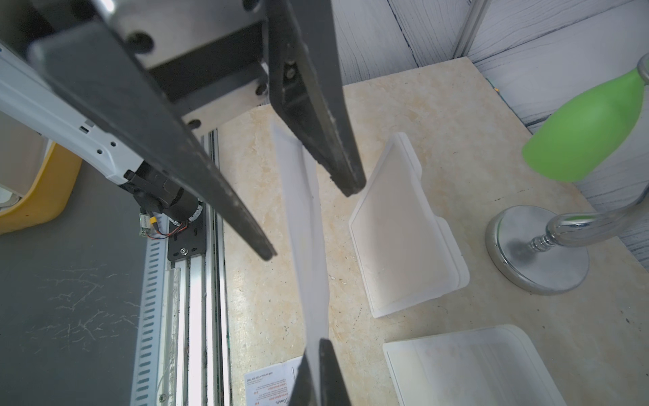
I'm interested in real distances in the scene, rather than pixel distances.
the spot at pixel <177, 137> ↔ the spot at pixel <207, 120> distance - 4.5 centimeters
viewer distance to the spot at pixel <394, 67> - 64.1 centimeters
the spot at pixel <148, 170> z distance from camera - 34.6 centimeters
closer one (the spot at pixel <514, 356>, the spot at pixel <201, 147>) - The spot at pixel <201, 147>
